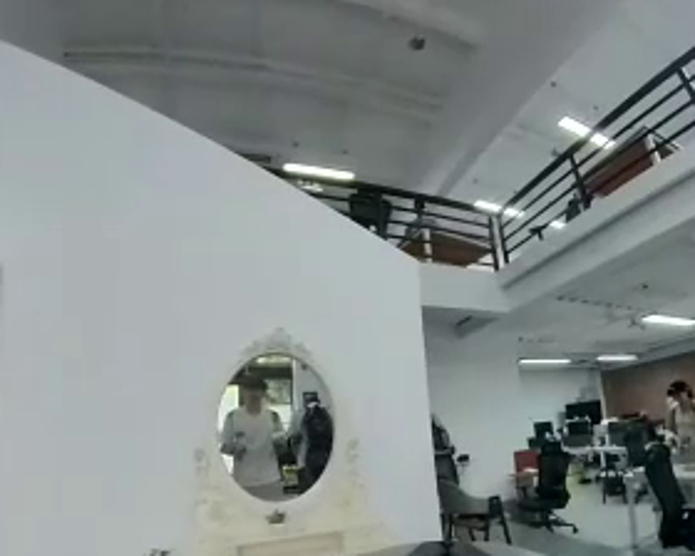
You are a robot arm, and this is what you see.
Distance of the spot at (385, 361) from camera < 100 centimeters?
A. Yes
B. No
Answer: B.
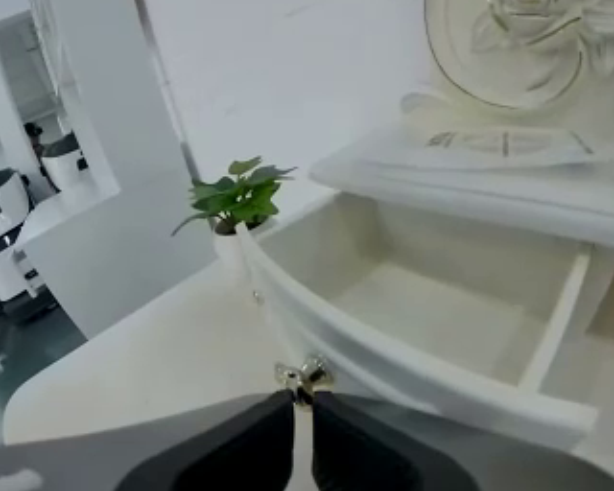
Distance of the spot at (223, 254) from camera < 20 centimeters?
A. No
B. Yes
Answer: A.
